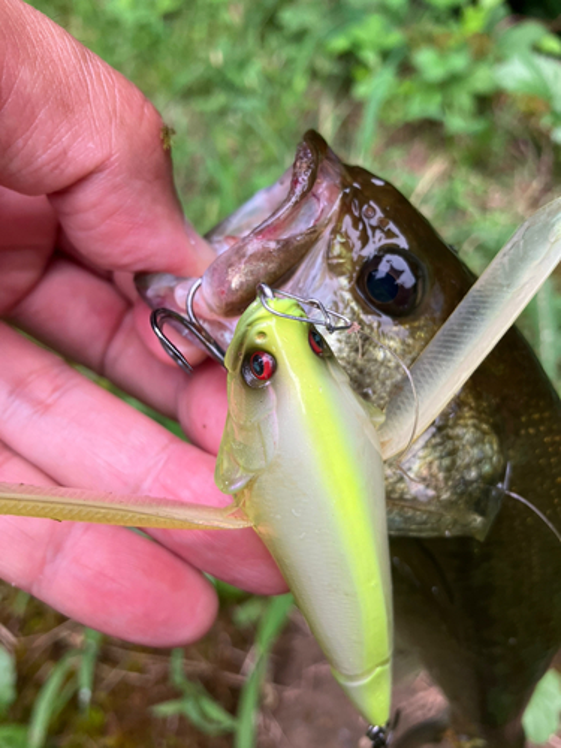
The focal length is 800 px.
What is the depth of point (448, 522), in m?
0.20
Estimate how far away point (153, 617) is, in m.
0.21
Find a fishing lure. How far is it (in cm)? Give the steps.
Position in the image: (311, 489)
Opposite edges: (258, 301), (380, 726)
Size in the image = √((380 - 258)² + (726 - 301)²) = 442 px
True size ≈ 8.8 cm
Depth = focal length · true size / size in the image = 800 · 8.8 / 442 = 15.9 cm
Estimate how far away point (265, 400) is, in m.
0.15
